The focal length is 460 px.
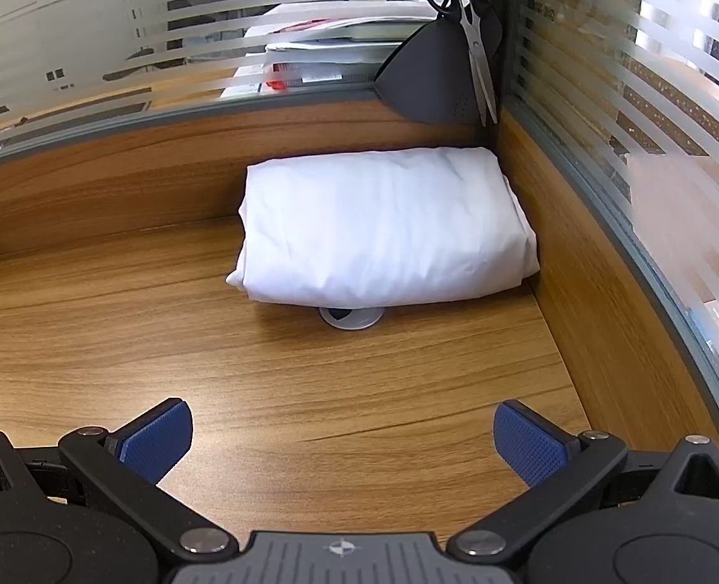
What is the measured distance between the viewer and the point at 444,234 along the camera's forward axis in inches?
15.10

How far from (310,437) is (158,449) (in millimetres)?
244

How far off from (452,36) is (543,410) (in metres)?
0.323

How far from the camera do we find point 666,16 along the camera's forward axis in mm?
192

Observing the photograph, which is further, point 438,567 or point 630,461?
point 630,461

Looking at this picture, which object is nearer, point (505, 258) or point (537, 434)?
point (537, 434)

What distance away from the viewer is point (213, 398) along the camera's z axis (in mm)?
351

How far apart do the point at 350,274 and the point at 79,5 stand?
35.1 centimetres

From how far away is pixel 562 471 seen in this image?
0.068 metres

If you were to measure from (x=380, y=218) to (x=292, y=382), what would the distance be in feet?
0.492

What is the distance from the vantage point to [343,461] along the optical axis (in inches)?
12.42

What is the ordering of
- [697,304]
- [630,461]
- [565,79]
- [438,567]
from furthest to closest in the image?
[565,79] → [697,304] → [630,461] → [438,567]

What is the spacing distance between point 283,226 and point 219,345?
0.112 meters

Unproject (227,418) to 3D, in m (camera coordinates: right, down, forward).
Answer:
(-0.099, 0.095, 0.340)

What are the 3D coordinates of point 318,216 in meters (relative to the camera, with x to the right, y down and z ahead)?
(-0.033, -0.061, 0.386)

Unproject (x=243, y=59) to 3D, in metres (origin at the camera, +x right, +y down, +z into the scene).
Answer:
(-0.104, -0.213, 0.389)

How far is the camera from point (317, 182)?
40.6 centimetres

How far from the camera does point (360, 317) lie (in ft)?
1.306

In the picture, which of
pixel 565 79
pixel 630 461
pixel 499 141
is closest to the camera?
pixel 630 461

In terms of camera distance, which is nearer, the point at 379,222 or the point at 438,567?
the point at 438,567

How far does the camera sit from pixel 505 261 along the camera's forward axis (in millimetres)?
382

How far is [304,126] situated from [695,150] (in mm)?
339

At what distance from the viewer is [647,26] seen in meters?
0.211
